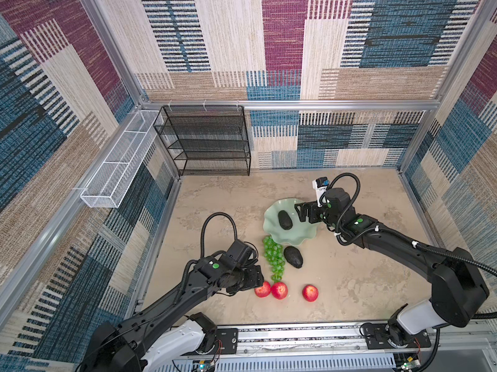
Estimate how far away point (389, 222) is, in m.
1.03
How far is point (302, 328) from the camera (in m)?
0.78
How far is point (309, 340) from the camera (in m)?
0.76
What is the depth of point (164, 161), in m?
1.16
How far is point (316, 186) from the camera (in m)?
0.77
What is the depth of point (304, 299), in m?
0.81
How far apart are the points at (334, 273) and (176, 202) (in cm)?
77.7
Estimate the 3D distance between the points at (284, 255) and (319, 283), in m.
0.16
